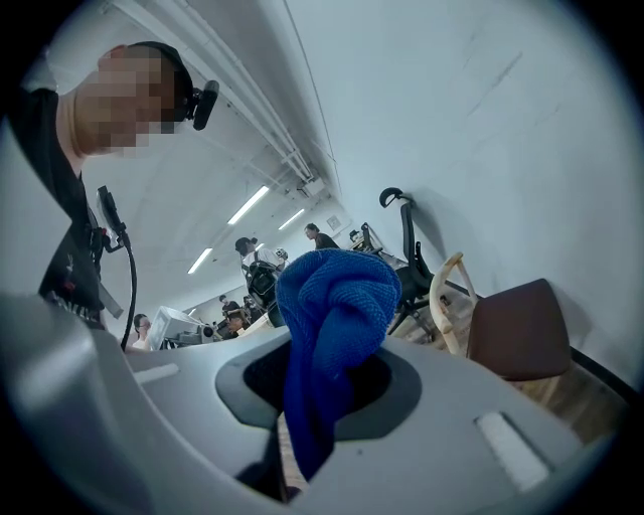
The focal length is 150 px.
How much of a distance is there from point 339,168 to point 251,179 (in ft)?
7.019

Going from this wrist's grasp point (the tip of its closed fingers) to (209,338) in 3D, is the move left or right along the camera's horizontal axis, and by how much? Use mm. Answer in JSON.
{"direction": "left", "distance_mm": 177}

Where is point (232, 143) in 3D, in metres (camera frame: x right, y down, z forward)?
(-1.607, -1.974, 2.143)

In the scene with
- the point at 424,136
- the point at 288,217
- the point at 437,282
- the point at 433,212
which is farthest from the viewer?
the point at 288,217

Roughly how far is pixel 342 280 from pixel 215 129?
10.337 feet

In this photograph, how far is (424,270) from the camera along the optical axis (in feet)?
3.362

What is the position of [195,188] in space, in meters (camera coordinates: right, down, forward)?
(-2.497, -1.272, 2.348)

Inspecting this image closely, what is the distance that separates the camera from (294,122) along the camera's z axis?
7.481ft

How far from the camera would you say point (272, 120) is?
4.868 feet

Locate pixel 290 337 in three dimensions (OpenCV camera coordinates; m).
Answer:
(-0.018, 0.046, 0.076)

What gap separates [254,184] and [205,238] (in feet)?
6.665

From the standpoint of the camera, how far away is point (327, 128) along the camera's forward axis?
4.802 ft

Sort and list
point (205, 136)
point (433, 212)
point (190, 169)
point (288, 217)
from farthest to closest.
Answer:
1. point (288, 217)
2. point (190, 169)
3. point (205, 136)
4. point (433, 212)

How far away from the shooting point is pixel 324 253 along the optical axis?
80 mm

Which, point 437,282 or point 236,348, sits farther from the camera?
point 437,282

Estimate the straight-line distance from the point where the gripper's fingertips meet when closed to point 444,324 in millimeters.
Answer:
377

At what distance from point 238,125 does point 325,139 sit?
1.604 m

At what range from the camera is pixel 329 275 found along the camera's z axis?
74 mm

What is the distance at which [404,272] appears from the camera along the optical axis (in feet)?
4.093

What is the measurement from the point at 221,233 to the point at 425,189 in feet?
15.552

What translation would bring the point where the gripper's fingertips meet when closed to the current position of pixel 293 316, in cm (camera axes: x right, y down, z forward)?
(-0.8, -2.1, -3.3)

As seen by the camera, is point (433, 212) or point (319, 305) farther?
point (433, 212)

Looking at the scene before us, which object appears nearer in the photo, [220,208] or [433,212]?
[433,212]

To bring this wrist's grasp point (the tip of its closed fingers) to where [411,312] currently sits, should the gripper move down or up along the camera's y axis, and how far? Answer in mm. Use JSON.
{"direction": "down", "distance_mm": 457}

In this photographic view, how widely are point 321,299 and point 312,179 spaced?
4.214m

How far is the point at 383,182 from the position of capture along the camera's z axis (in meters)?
1.306

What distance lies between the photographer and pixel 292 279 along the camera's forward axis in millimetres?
80
